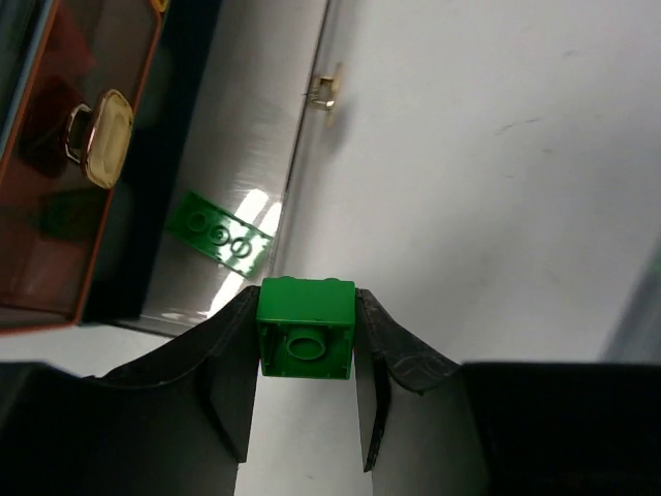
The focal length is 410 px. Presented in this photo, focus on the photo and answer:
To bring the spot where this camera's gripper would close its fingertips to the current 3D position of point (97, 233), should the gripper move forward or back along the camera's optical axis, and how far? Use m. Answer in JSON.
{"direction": "forward", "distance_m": 0.042}

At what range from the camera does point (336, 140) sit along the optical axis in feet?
0.973

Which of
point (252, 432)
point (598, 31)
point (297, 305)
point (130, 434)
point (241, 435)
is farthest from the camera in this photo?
point (598, 31)

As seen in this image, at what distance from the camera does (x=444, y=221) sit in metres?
0.293

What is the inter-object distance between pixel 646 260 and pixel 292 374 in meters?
0.294

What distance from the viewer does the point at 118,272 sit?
0.260 metres

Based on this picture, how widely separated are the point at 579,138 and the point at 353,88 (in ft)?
0.582

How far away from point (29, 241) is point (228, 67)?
0.206 m

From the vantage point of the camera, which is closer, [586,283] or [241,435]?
[241,435]

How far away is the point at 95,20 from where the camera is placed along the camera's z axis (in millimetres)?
158

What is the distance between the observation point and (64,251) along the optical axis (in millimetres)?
168

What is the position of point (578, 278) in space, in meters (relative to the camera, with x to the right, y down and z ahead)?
(0.187, 0.019, 0.293)

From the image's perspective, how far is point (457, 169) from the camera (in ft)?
0.980

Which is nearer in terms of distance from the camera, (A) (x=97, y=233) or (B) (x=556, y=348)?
(A) (x=97, y=233)

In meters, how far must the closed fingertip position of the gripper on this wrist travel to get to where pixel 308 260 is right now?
0.135

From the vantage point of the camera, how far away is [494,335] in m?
0.284

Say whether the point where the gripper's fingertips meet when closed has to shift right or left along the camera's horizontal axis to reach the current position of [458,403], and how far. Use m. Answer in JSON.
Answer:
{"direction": "right", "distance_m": 0.019}

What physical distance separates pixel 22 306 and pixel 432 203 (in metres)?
0.246

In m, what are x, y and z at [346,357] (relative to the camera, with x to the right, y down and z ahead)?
(0.008, 0.036, 0.139)

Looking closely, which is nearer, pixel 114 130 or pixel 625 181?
pixel 114 130

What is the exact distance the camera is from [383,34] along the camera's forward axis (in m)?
0.310

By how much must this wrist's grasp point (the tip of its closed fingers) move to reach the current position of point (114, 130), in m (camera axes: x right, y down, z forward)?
(-0.080, -0.067, 0.016)

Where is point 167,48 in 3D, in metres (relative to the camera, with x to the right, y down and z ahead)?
(-0.114, -0.150, 0.295)

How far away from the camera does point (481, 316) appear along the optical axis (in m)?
0.285

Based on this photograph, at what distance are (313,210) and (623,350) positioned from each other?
0.800ft

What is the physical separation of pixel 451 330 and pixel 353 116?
170mm

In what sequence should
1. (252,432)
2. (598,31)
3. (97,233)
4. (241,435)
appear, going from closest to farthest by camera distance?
(241,435) → (97,233) → (252,432) → (598,31)
